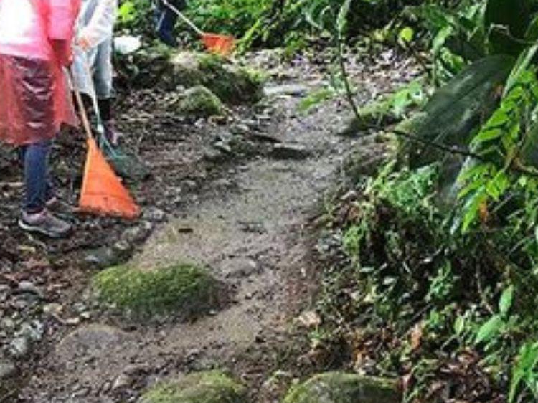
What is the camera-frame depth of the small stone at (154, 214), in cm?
604.3
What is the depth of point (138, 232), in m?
5.75
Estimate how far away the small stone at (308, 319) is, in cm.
446.5
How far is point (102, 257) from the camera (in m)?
5.42
